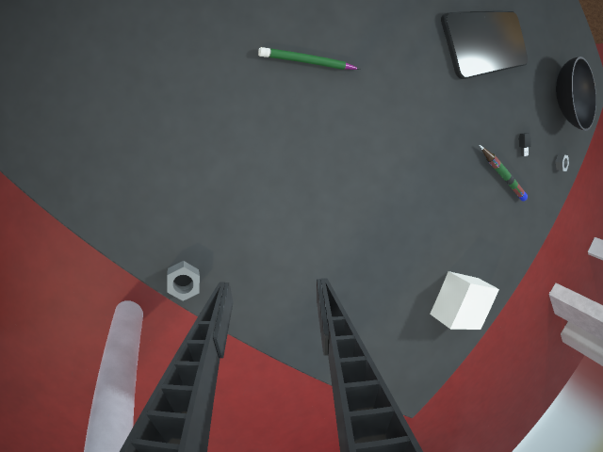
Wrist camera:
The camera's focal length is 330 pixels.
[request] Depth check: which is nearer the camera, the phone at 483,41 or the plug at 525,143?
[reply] the phone
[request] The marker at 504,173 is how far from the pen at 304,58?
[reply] 0.27 metres
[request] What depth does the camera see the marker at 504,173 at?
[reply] 0.34 metres
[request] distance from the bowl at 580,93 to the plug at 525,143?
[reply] 0.21 metres
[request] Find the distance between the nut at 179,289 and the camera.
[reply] 0.25 metres
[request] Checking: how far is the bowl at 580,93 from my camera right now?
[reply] 0.37 metres
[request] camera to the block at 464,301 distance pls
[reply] 0.33 metres
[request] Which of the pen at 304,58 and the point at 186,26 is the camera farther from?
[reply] the pen at 304,58
